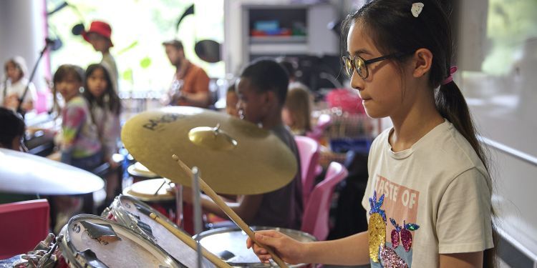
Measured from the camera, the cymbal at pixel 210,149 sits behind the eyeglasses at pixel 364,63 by 43 cm.
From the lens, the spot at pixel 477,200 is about 171 cm away.
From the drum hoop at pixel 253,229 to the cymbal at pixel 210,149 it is 27 cm.
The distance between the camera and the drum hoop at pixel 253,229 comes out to 235 cm.
